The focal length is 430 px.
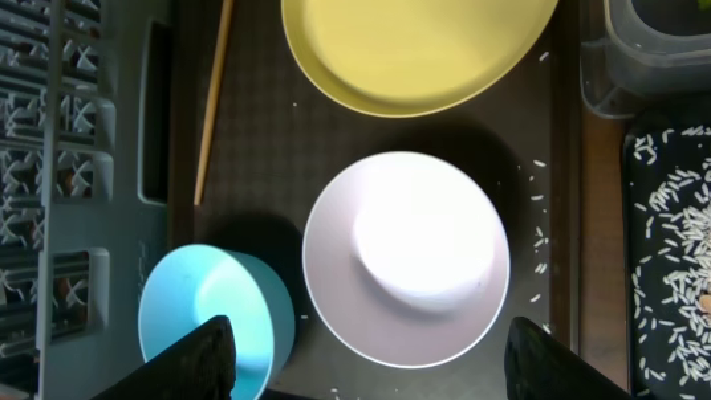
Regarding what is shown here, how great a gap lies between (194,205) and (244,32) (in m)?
0.146

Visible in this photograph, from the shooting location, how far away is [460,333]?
0.797 feet

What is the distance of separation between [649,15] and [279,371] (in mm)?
312

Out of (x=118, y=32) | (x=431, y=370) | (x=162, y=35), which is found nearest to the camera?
(x=431, y=370)

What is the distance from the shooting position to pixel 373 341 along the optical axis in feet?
0.855

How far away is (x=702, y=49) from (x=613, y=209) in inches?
4.47

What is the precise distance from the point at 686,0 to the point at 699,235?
120 millimetres

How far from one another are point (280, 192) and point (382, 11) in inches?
5.80

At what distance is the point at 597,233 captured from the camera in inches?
9.34

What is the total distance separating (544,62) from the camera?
0.249 meters

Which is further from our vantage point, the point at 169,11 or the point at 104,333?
the point at 169,11

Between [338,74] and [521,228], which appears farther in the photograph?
[338,74]

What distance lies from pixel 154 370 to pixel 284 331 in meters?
0.229

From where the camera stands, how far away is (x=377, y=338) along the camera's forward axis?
0.263m

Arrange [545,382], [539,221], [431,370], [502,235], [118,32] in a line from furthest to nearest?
[118,32] → [431,370] → [539,221] → [502,235] → [545,382]

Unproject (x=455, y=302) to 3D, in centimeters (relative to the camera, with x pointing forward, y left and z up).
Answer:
(26.2, -6.1, -6.3)

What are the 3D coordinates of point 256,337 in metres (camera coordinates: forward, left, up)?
(0.327, 0.074, -0.104)

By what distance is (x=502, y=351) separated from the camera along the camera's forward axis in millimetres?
257

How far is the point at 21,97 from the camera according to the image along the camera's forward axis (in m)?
0.438

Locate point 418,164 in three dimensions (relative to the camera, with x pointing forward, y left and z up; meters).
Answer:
(0.259, -0.038, 0.021)

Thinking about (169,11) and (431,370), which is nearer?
(431,370)

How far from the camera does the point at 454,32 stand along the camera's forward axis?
269 mm

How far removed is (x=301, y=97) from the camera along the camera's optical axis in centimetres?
31.7
